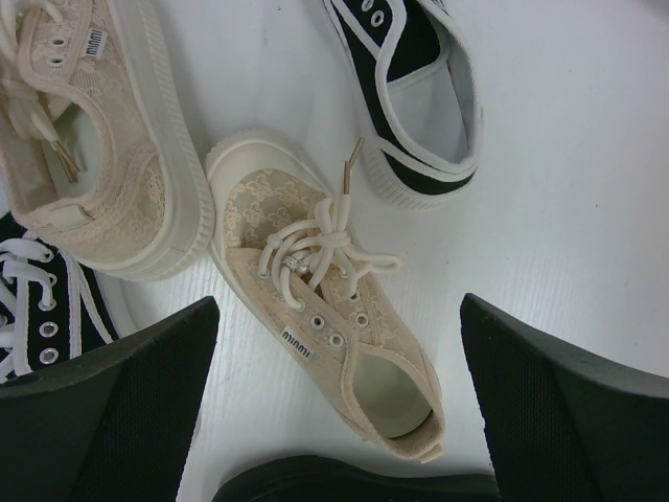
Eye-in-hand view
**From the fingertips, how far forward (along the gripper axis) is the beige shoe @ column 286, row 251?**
Roughly 8.2 centimetres

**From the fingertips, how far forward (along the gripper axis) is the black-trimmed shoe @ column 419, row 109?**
Roughly 18.8 centimetres

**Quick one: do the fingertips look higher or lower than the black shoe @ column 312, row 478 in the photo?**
Higher

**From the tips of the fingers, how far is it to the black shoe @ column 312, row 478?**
Roughly 21.4 centimetres

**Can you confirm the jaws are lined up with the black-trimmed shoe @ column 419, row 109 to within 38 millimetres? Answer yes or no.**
No

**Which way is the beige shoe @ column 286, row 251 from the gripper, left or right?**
Left

